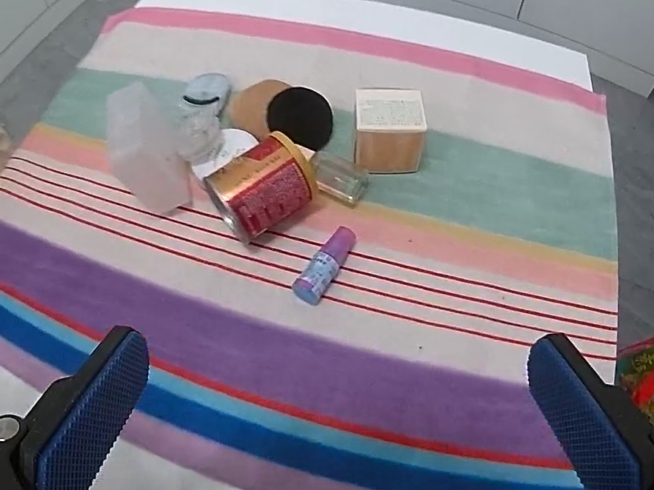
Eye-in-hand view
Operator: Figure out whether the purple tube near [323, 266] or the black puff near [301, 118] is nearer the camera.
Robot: the purple tube
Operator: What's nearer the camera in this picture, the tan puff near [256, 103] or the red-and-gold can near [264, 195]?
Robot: the red-and-gold can
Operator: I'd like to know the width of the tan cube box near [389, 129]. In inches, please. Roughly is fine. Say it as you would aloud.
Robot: two inches
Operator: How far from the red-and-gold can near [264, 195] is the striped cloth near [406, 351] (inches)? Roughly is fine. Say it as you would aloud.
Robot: five inches
